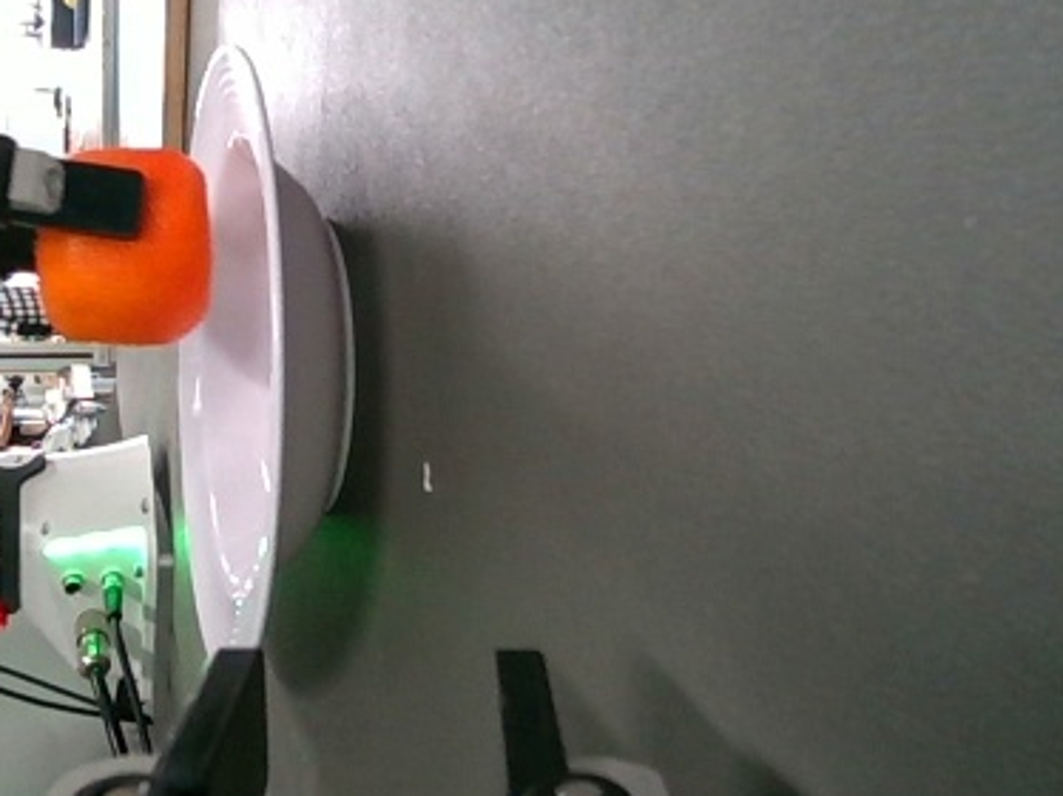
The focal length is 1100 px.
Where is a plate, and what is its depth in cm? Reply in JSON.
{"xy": [237, 433], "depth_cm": 43.9}
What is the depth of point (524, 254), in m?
0.228
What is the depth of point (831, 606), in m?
0.141
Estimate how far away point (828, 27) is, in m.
0.141
